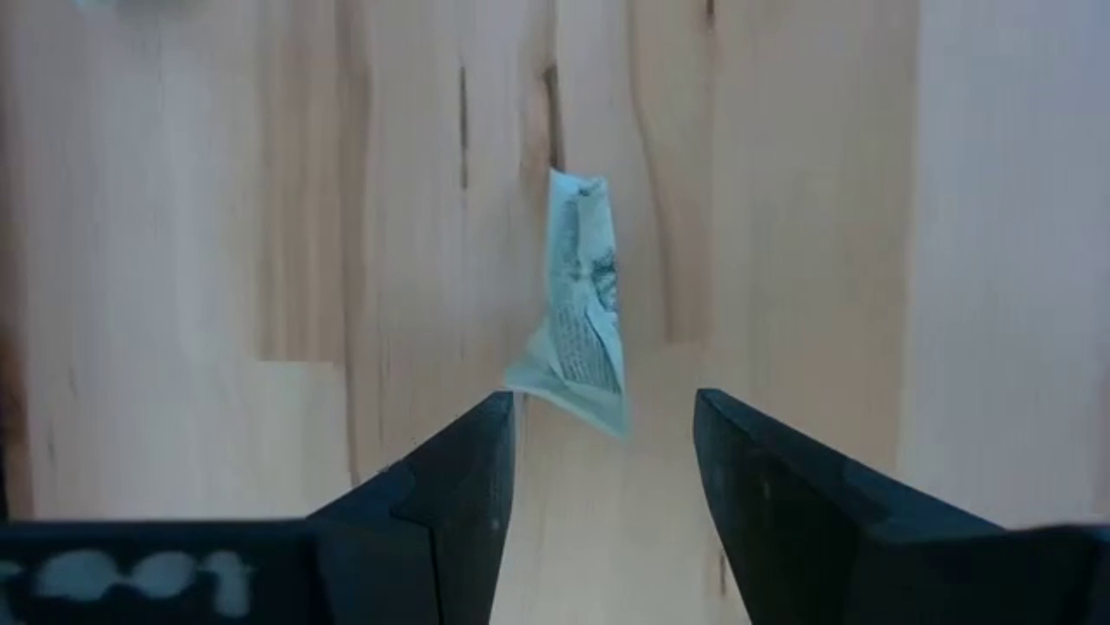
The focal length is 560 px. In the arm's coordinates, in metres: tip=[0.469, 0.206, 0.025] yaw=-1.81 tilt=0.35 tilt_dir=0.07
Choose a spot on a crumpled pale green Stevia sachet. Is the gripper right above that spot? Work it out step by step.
Crumpled pale green Stevia sachet: at (581, 322)
Going straight down, the gripper lands at: (612, 405)
Offset right in the image ≈ -0.006 m
Offset up in the image ≈ 0.018 m
Image right, in the arm's axes = (cos(yaw), sin(yaw)) = (cos(-1.81), sin(-1.81)) = (-0.237, -0.972)
Image up, in the arm's axes = (-sin(yaw), cos(yaw)) = (0.972, -0.237)
Move = offset right × image right + offset up × image up = -0.006 × (-0.237, -0.972) + 0.018 × (0.972, -0.237) = (0.019, 0.002) m
Goal = tip + move = (0.469, 0.206) + (0.019, 0.002) = (0.488, 0.208) m
Distance to move = √(0.019² + 0.002²) = 0.019 m
Lined up (within 0.02 m)? 0.019 < 0.02, so yes
